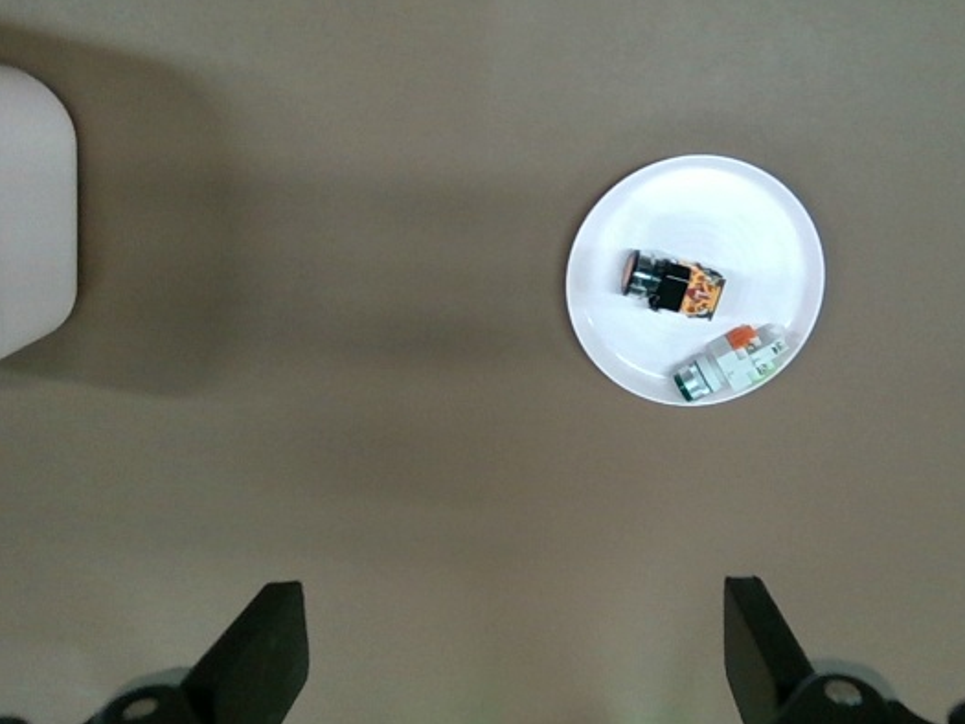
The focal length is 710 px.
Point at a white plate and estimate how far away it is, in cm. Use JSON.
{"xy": [717, 212], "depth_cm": 51.0}
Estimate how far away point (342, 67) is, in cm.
49.2
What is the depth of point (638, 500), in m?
0.58
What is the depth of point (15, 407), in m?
0.57
